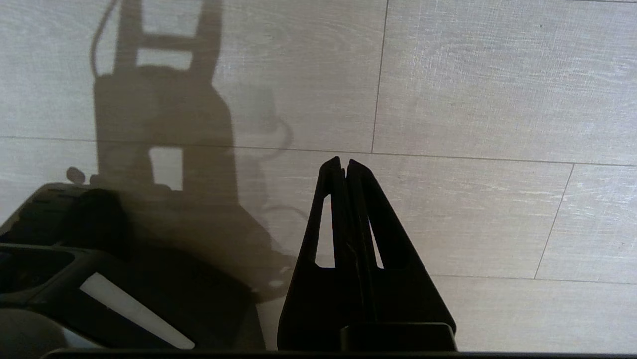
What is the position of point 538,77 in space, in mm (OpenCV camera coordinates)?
(280, -129, 404)

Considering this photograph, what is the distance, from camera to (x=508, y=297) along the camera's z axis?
0.53m

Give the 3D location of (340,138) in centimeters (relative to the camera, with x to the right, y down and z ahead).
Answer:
(2.9, -5.4, 43.6)

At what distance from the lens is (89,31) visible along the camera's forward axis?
0.39 m

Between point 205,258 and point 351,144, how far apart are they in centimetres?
29.2

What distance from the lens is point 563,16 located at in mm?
378

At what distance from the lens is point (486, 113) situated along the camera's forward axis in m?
0.42

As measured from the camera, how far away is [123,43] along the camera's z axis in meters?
0.40

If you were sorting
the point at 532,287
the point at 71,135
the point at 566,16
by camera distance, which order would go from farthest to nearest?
the point at 532,287 > the point at 71,135 > the point at 566,16

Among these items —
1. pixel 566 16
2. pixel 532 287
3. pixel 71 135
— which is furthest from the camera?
pixel 532 287

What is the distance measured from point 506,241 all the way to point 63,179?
26.40 inches

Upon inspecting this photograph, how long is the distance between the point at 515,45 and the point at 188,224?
0.51 m

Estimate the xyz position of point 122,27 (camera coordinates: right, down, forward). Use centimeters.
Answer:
(-24.1, -18.5, 39.0)

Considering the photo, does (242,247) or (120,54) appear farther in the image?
(242,247)

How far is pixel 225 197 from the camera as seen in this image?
470 mm

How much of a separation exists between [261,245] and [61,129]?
320 mm

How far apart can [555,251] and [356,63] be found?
0.43 metres

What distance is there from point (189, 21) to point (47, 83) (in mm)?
211

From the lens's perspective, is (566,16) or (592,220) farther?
(592,220)

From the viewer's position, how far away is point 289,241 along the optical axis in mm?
492

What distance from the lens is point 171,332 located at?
0.30 m

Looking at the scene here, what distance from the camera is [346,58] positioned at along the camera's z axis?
0.40 meters

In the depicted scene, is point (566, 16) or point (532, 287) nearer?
point (566, 16)
